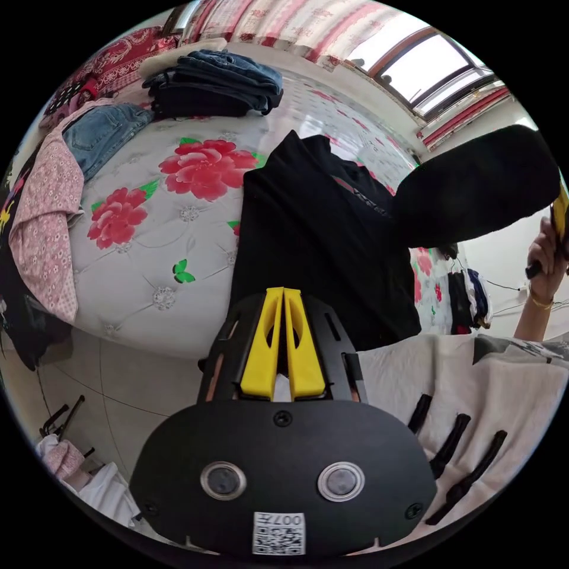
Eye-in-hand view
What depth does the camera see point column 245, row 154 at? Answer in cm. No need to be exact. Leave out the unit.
30
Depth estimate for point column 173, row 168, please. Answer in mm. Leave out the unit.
233
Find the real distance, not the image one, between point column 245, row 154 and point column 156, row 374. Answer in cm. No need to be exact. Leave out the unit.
45
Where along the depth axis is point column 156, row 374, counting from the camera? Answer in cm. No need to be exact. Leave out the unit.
17
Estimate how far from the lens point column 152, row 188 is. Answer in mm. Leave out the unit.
212
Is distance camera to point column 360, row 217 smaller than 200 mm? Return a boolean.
false
